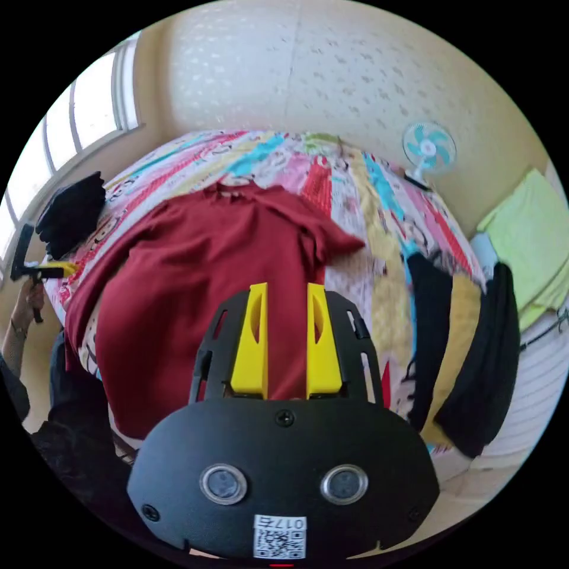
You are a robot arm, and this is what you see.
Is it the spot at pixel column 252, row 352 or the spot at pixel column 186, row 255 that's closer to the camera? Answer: The spot at pixel column 252, row 352
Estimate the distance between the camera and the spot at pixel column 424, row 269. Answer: Approx. 25.6cm
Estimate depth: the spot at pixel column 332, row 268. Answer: Approx. 30.3cm
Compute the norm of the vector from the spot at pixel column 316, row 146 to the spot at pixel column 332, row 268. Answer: Approx. 80.6cm
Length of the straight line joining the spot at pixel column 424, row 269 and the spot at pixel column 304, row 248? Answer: Approx. 24.3cm
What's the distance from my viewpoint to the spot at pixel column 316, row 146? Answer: Approx. 66.9cm
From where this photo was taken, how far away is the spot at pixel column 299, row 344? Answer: Approx. 22.7cm
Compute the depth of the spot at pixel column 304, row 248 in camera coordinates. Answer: Approx. 30.7cm
